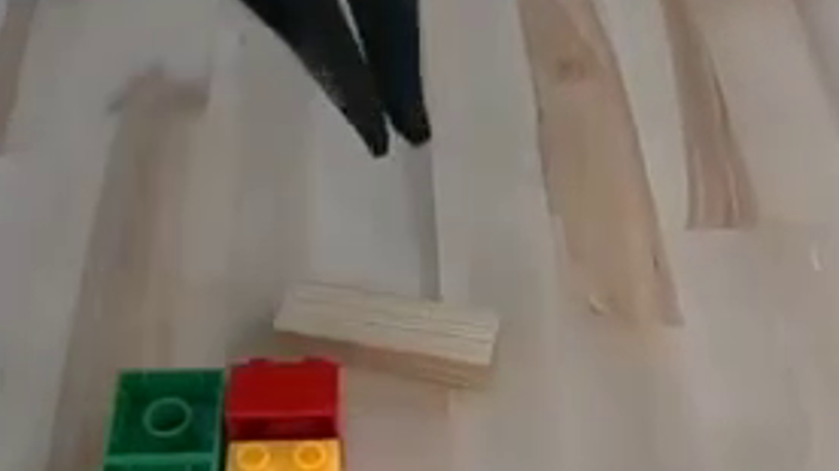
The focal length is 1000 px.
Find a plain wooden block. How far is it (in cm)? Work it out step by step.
Position in the image: (387, 326)
Endpoints: (282, 310), (493, 352)
Span in pixels = sqrt((493 - 282)^2 + (352 - 310)^2) = 215 px
Actual span ≈ 7.5 cm
Distance from the camera = focal length * actual span / span in pixels = 1000 * 7.5 / 215 = 34.9 cm
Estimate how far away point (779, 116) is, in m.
0.44
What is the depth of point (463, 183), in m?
0.39
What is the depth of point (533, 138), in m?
0.41
